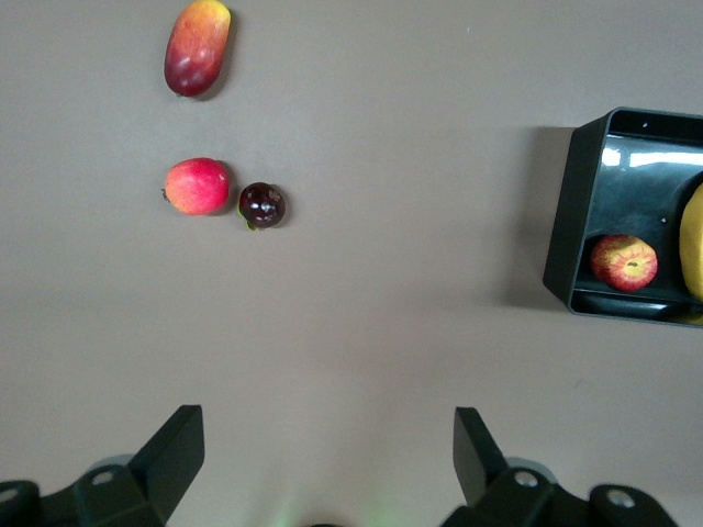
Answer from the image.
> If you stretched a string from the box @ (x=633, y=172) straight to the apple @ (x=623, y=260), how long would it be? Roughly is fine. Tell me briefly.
The box @ (x=633, y=172) and the apple @ (x=623, y=260) sit about 13 cm from each other.
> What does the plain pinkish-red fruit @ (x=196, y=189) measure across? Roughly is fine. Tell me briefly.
For the plain pinkish-red fruit @ (x=196, y=189), the width is 8 cm.
